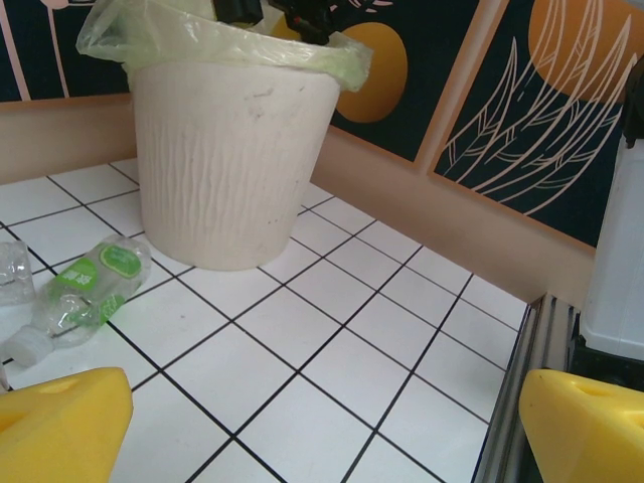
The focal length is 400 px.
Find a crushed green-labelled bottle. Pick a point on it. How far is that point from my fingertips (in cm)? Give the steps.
Where the fingertips would meet: pixel (326, 388), depth ~ 9.4 cm
Crushed green-labelled bottle: pixel (78, 301), depth ~ 37.2 cm
Forward = object depth - fingertip depth = 37.2 - 9.4 = 27.8 cm
Right of the fingertips ~ -22.9 cm
Down from the fingertips ~ 2.0 cm
Total distance = sqrt(forward**2 + right**2 + down**2) = sqrt(27.8**2 + (-22.9)**2 + 2.0**2) = 36.1 cm
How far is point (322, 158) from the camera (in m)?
0.862
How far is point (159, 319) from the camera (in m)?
0.443
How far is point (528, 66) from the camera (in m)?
0.606
